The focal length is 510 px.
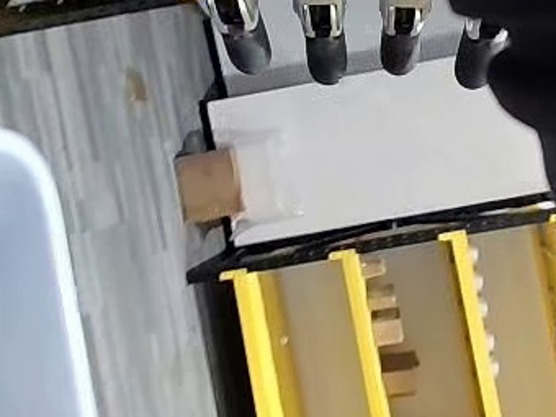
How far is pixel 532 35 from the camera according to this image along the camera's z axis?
0.182 feet

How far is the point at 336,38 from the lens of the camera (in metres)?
0.177

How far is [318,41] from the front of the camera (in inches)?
7.05

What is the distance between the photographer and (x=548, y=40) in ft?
0.176

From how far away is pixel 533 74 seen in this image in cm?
5.7
